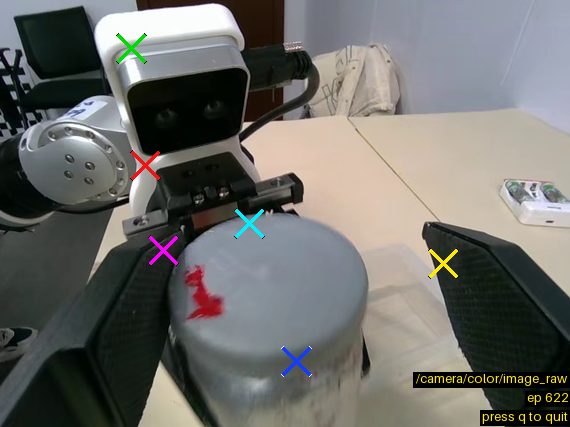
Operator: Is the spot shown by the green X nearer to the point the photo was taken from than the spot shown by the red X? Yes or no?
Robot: Yes
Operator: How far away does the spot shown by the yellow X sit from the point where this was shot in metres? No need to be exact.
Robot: 0.09
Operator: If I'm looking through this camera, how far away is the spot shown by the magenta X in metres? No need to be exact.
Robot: 0.08
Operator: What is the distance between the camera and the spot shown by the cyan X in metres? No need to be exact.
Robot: 0.10
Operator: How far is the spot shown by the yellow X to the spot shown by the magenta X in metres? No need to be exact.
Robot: 0.07
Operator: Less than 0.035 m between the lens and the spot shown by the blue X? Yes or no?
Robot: No
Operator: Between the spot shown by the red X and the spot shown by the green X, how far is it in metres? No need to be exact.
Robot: 0.05
